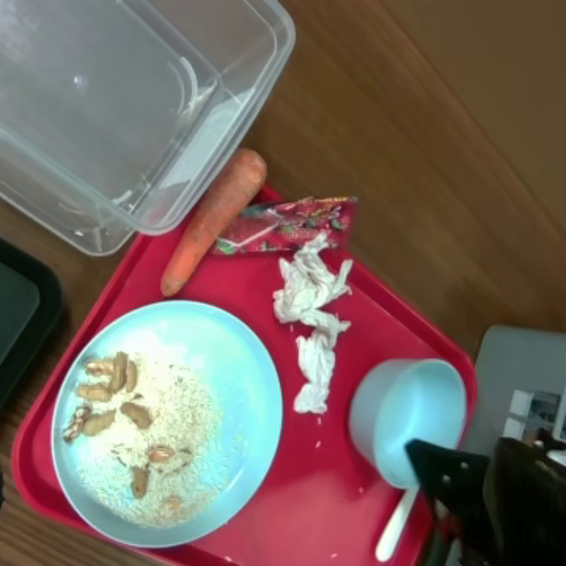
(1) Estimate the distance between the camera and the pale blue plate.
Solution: About 406mm.
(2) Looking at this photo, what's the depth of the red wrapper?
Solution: About 436mm.
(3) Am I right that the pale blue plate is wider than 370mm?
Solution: No.
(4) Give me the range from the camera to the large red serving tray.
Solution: About 466mm.
